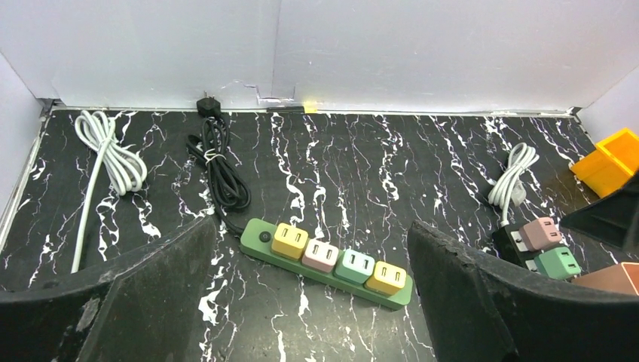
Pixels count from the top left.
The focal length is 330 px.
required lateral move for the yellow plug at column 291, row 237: Left.
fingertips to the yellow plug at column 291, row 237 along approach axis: 12.9 cm.
